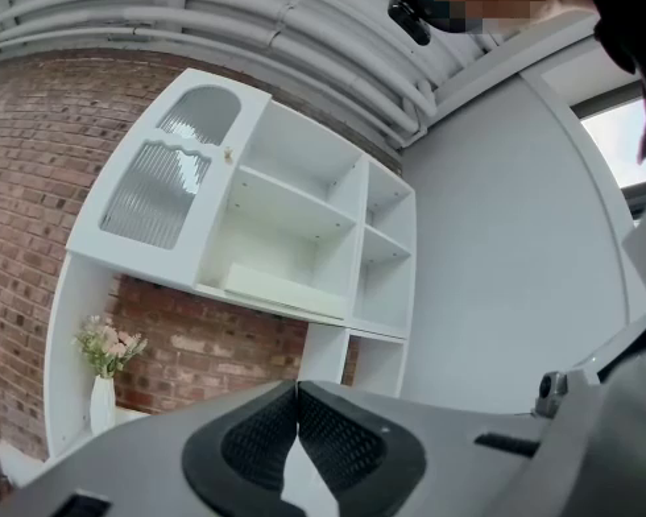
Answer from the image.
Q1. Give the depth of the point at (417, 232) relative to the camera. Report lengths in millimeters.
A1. About 1280 millimeters from the camera.

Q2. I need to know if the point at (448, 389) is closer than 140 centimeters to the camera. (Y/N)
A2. Y

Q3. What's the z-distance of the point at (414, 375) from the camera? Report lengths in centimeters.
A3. Its depth is about 91.1 centimeters.

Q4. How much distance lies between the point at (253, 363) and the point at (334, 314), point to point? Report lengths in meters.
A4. Around 0.396 meters, point to point.

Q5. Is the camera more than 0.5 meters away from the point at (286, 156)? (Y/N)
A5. Y

